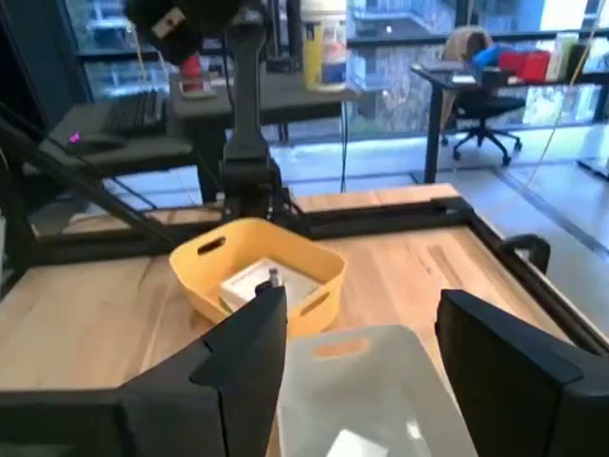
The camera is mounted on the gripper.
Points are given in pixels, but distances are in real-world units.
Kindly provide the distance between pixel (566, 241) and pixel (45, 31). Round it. 3.6 m
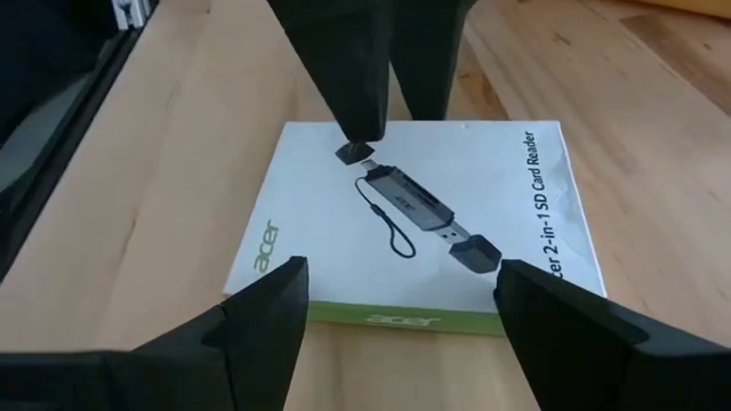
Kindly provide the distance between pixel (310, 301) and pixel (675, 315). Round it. 0.1 m
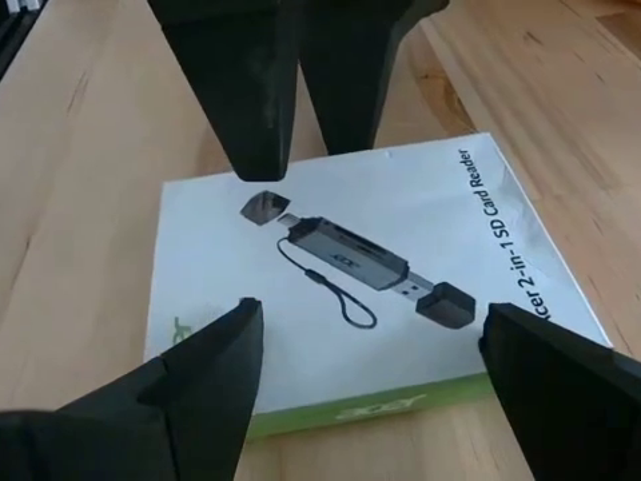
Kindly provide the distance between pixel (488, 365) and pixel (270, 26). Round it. 0.1 m
